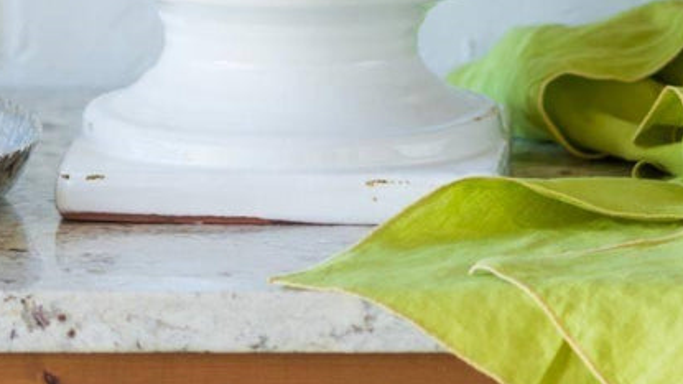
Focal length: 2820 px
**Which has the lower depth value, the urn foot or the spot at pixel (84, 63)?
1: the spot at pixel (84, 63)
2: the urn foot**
2

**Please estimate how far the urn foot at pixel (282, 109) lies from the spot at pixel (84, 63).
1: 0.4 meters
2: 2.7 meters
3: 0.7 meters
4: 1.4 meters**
1

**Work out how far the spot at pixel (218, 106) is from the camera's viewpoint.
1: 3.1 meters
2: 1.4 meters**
2

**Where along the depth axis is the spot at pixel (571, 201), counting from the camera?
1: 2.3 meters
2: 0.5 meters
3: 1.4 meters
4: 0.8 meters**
3

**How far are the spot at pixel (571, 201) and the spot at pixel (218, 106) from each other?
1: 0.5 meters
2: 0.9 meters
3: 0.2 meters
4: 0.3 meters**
3

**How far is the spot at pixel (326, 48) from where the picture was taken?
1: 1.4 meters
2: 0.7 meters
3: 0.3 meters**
1

